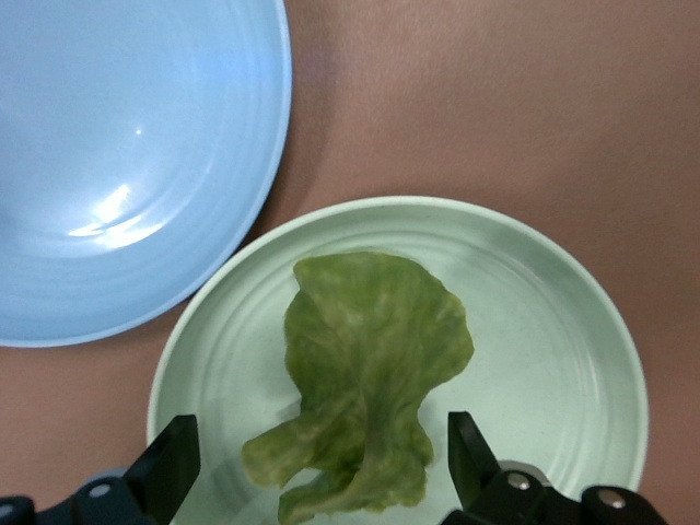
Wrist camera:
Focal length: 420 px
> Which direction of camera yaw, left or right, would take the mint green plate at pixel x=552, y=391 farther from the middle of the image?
left
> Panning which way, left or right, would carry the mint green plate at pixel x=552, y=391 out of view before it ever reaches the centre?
left
